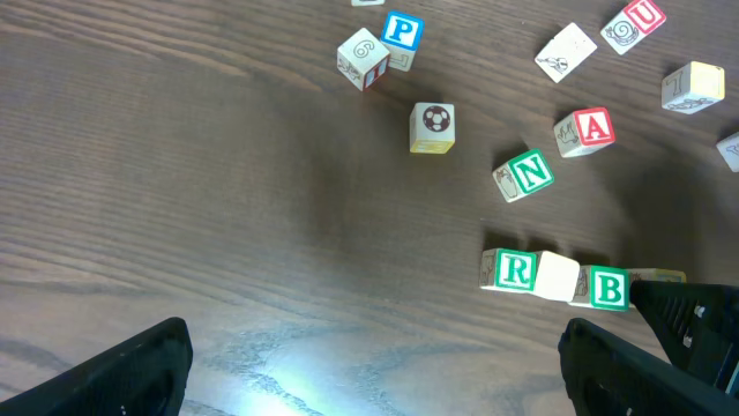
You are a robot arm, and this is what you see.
Input: keeping the gripper still, which horizontal direction in the frame should the blue-lettered cube at (404, 27) go to line up with it?
Output: left
Input: After a forward step of 300 millimeters, would the gripper's fingertips sit short of the block at (363, 56)? Reply YES or NO.
Output: NO
Input: In which vertical direction within the image would the gripper move away from the block at (363, 56)?
Output: down
